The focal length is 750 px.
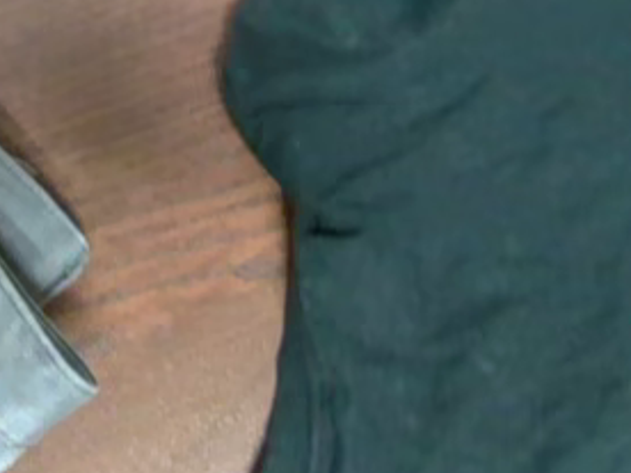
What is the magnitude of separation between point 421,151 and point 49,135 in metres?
0.175

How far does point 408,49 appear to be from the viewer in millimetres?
372

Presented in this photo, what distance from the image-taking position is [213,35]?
14.25 inches

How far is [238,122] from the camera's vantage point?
35.4 centimetres

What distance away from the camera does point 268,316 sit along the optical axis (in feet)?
1.104

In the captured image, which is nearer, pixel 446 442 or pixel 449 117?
pixel 446 442

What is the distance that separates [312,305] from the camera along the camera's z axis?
340 millimetres

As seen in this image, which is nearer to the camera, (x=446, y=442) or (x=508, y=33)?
(x=446, y=442)

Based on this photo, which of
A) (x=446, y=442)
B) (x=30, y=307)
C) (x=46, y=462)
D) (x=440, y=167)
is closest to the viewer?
(x=30, y=307)

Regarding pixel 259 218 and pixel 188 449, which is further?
pixel 259 218

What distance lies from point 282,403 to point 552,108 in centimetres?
18.7

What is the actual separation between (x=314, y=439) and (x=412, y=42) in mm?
193

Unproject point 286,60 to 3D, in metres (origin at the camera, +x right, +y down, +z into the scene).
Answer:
(-0.015, -0.083, 0.363)

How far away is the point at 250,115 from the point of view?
355mm

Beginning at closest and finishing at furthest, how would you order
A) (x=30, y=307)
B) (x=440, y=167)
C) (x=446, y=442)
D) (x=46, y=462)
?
(x=30, y=307)
(x=46, y=462)
(x=446, y=442)
(x=440, y=167)

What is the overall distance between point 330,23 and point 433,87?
58mm

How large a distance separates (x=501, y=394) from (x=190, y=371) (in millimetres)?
138

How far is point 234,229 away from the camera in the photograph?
34.3cm

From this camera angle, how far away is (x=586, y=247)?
1.187 ft

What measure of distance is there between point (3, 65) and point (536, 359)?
0.283 m

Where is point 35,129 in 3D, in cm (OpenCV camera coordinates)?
(-13.2, -5.1, 34.1)

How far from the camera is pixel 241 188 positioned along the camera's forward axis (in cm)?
34.7

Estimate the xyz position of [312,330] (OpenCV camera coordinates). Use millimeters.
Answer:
(-2, 42, 337)
